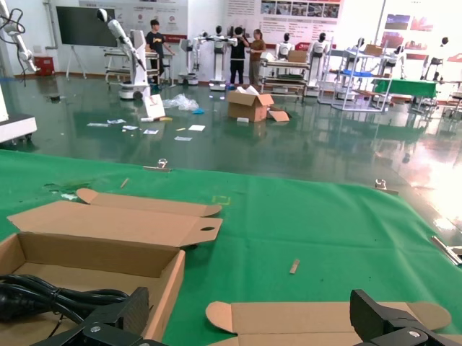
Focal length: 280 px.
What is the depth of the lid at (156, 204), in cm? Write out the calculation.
True span ≈ 29.9 cm
Edge pixels: (77, 195), (217, 212)
Apparent span = √((217 - 77)² + (212 - 195)²) = 141 px
Distance from the camera = focal length × true span / apparent span = 280 × 29.9 / 141 = 59.4 cm
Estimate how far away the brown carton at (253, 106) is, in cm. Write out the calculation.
True span ≈ 58.3 cm
Edge pixels: (229, 105), (267, 108)
Apparent span = √((267 - 229)² + (108 - 105)²) = 38 px
Distance from the camera = focal length × true span / apparent span = 280 × 58.3 / 38 = 429.6 cm
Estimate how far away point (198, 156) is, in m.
2.933
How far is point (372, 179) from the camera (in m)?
2.636
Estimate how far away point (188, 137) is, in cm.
342.7
